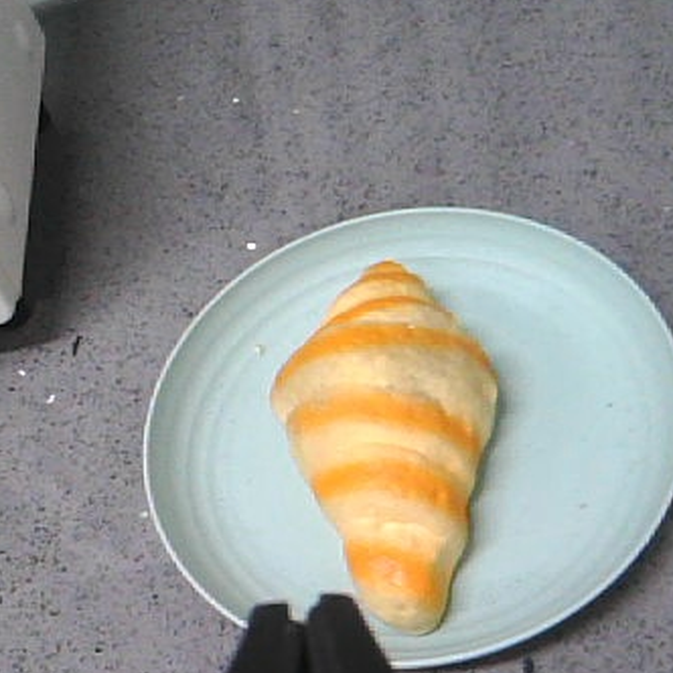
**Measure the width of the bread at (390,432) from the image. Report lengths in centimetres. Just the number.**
7.6

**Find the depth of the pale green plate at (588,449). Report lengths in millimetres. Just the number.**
364

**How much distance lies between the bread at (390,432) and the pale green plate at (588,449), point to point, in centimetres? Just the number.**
7.9

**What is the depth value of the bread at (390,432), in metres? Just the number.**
0.339

